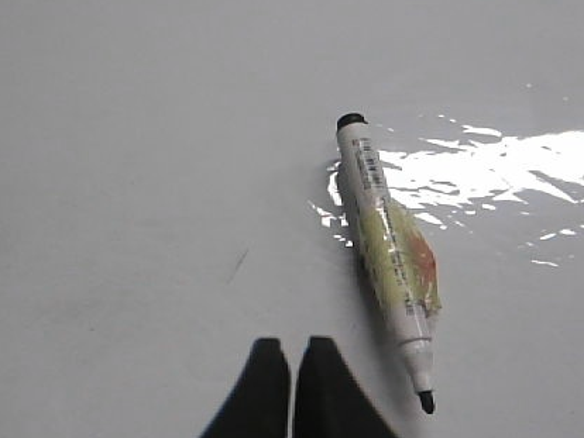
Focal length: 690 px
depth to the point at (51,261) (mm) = 312
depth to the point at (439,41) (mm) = 351
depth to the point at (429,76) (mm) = 342
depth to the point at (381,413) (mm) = 275
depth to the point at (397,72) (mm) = 344
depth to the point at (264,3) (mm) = 369
